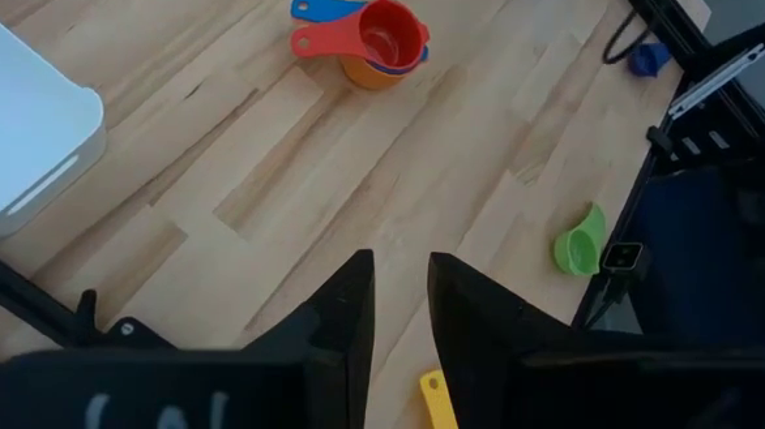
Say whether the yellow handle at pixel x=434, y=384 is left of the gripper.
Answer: no
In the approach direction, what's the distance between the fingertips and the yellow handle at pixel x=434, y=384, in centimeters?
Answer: approx. 26 cm
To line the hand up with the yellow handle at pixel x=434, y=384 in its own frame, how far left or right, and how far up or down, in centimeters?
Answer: right: 6 cm, down: 28 cm
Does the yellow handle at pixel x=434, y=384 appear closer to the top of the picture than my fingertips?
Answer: no
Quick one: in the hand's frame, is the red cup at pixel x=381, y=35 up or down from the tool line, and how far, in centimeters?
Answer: up: 7 cm
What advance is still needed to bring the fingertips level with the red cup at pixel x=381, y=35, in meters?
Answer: approx. 0.42 m
